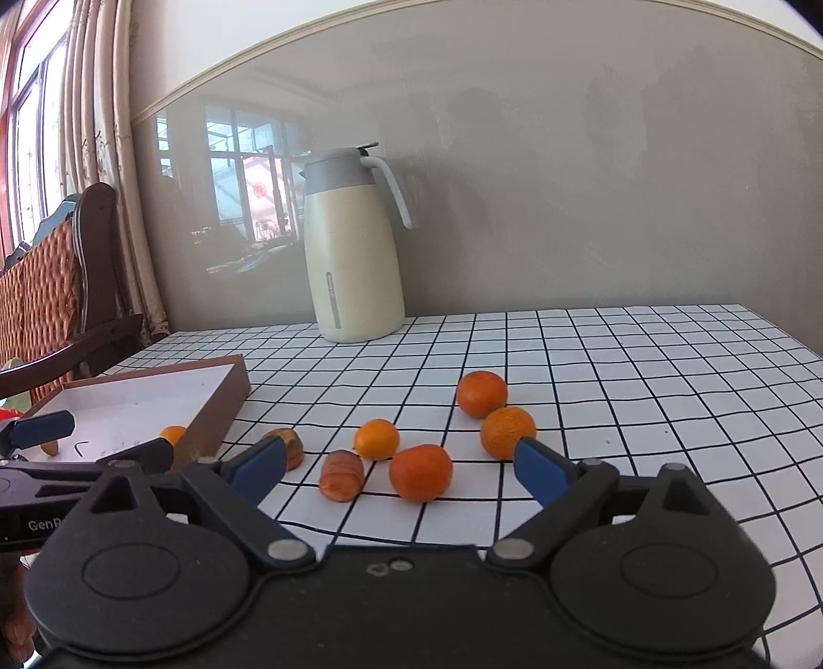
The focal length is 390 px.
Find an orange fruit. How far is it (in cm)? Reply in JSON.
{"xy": [421, 472], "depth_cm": 22.1}
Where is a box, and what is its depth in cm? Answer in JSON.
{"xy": [121, 412], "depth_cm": 39.8}
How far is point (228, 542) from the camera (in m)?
0.06
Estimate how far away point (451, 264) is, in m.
0.60
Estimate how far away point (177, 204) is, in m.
0.70
